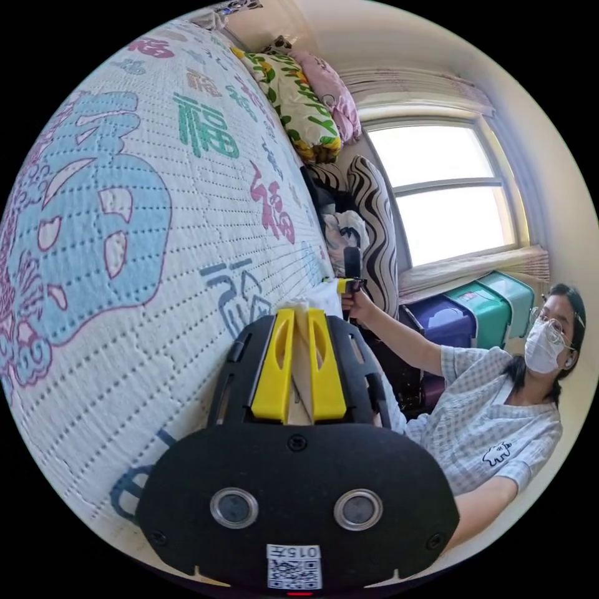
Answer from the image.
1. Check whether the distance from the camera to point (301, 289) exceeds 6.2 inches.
Yes
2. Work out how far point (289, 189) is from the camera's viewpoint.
Roughly 11.6 inches
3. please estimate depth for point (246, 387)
Roughly 2.7 inches
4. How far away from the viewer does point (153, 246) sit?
Roughly 2.4 inches
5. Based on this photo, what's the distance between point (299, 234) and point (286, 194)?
Roughly 3.0 inches
